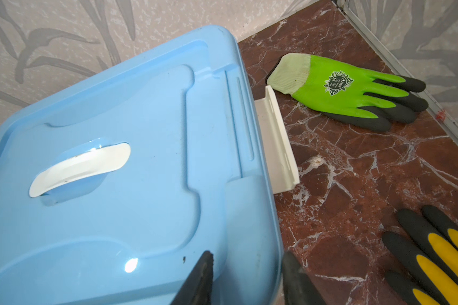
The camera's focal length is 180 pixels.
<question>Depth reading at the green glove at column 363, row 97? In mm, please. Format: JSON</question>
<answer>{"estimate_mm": 285}</answer>
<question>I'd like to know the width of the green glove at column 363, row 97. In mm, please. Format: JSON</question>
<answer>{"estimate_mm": 96}</answer>
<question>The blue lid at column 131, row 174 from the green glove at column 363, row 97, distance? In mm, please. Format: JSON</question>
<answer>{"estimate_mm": 326}</answer>
